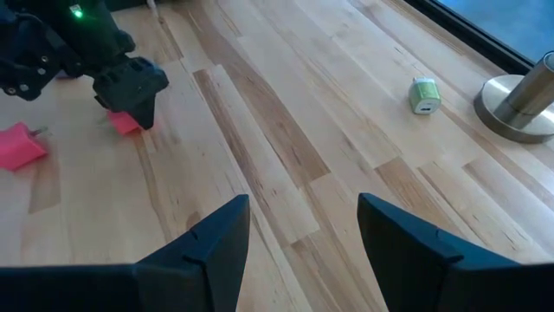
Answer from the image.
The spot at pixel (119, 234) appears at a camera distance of 27.5 cm.
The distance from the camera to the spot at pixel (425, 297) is 6.6 cm.
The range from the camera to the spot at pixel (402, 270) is 7.6 cm.
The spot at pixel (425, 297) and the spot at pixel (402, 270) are 1.0 cm apart.
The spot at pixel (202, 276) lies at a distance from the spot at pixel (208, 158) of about 27.8 cm.
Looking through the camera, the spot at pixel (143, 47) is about 43.9 cm away.
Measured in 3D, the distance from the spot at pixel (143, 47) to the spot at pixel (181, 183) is 26.4 cm.
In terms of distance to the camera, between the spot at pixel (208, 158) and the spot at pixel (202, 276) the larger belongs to the spot at pixel (208, 158).
